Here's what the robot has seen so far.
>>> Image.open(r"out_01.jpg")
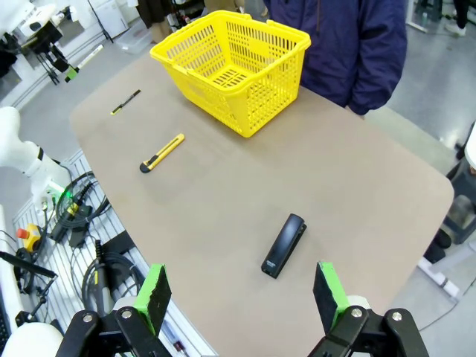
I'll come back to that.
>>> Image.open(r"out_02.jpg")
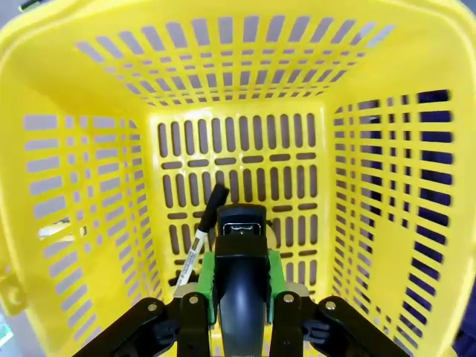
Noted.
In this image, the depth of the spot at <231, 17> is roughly 0.107 m.
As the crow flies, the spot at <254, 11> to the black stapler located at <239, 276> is 0.120 m.
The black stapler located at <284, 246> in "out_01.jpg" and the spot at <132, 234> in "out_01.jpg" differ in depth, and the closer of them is the black stapler located at <284, 246> in "out_01.jpg".
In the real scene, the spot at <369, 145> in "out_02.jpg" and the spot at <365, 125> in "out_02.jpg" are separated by 0.017 m, point to point.
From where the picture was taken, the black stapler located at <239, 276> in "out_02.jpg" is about 0.120 m away.
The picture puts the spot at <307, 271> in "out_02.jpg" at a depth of 0.294 m.
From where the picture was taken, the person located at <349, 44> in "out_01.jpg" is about 0.630 m away.
